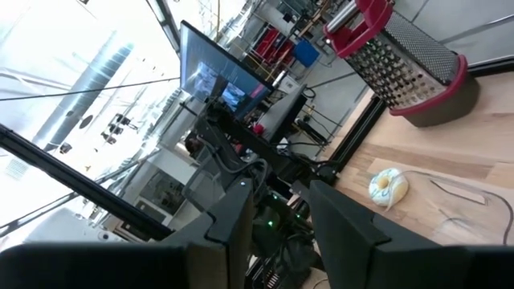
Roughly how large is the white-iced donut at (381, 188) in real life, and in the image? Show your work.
Physical size ≈ 7.6 cm
Opposite edges: (372, 200), (402, 176)
Apparent size = √((402 - 372)² + (200 - 176)²) = 38 px
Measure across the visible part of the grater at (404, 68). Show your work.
Physical size ≈ 32.0 cm
Opposite edges: (335, 17), (466, 114)
Apparent size = √((466 - 335)² + (114 - 17)²) = 163 px
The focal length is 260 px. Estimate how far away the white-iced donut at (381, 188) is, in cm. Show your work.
Depth = focal length · physical size / apparent size = 260 · 7.6 / 38 = 52.0 cm
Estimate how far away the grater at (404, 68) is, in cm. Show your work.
Depth = focal length · physical size / apparent size = 260 · 32.0 / 163 = 51.0 cm
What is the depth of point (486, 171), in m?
0.40
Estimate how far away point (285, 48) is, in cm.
530.7
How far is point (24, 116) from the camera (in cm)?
314.5
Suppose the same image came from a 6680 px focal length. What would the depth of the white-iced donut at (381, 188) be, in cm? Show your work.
Depth = focal length · physical size / apparent size = 6680 · 7.6 / 38 = 1336.0 cm
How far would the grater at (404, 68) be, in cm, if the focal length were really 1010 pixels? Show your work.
Depth = focal length · physical size / apparent size = 1010 · 32.0 / 163 = 198.3 cm
